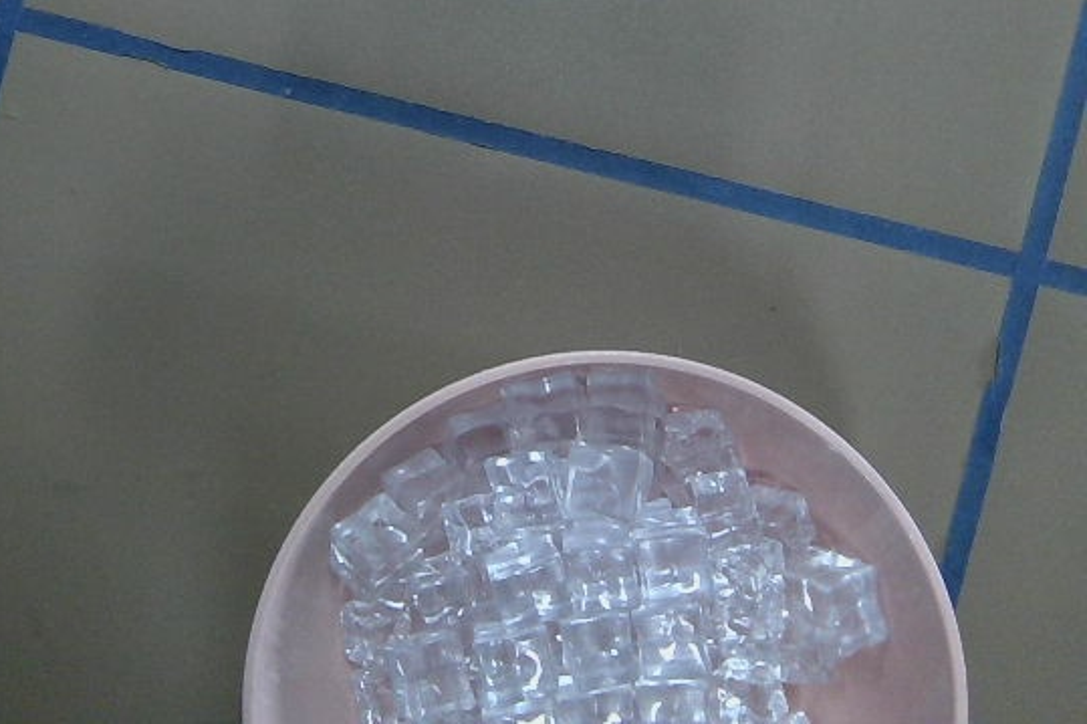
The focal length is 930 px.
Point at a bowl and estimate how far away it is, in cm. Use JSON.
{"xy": [906, 682], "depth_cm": 28.0}
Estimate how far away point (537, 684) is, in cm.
30.0
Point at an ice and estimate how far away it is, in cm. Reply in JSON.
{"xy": [595, 642], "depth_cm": 29.8}
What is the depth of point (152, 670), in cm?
36.1
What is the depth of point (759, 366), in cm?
35.6
